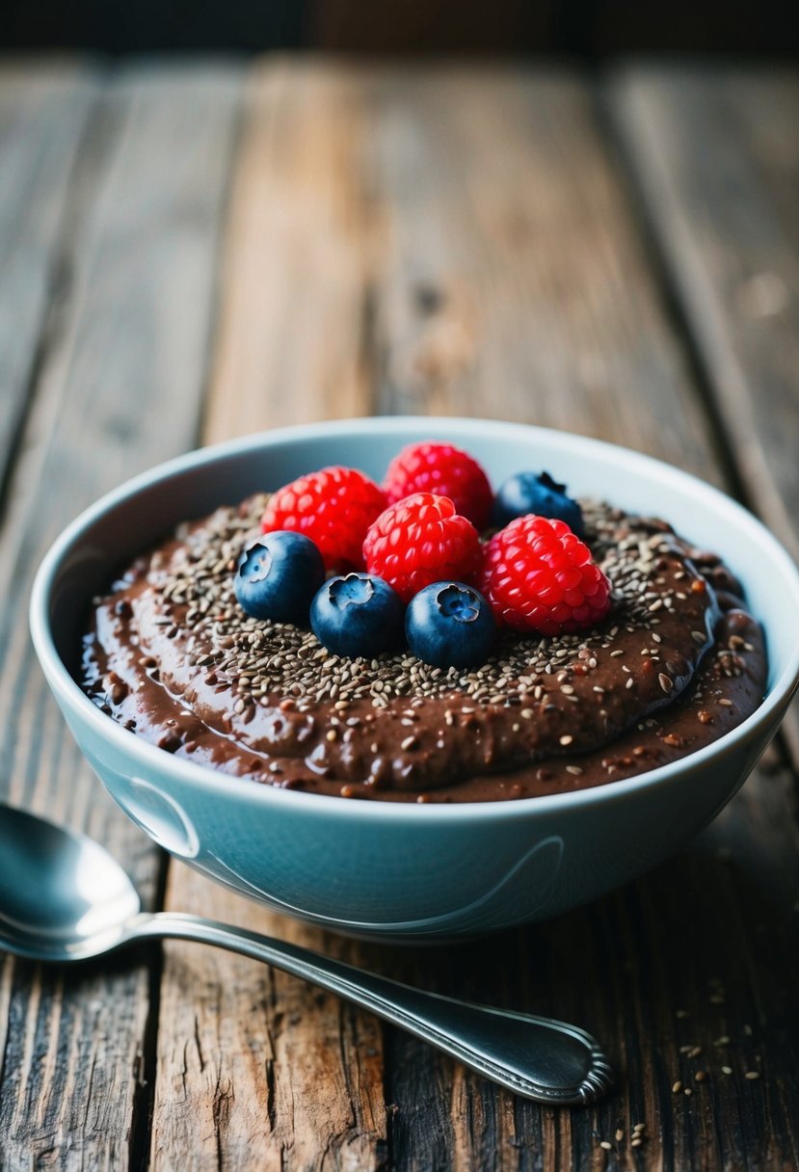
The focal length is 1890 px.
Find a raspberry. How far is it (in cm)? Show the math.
Position in the image: (543, 578)
Endpoints: (488, 544), (604, 614)
Apparent size = √((604 - 488)² + (614 - 544)²) = 135 px
True size ≈ 2.4 cm
Distance from the camera = focal length · true size / apparent size = 1890 · 2.4 / 135 = 33.6 cm
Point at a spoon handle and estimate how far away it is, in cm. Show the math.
Position in the image: (427, 1014)
Endpoints: (139, 916), (609, 1084)
Apparent size = √((609 - 139)² + (1084 - 916)²) = 499 px
True size ≈ 8.1 cm
Distance from the camera = focal length · true size / apparent size = 1890 · 8.1 / 499 = 30.7 cm
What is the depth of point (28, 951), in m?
0.322
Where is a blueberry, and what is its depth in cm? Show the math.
Position in the image: (279, 576)
Endpoints: (258, 618), (302, 533)
Apparent size = √((302 - 258)² + (618 - 533)²) = 96 px
True size ≈ 1.6 cm
Distance from the camera = focal length · true size / apparent size = 1890 · 1.6 / 96 = 31.5 cm
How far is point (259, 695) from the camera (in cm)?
31.4
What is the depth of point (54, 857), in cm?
33.7
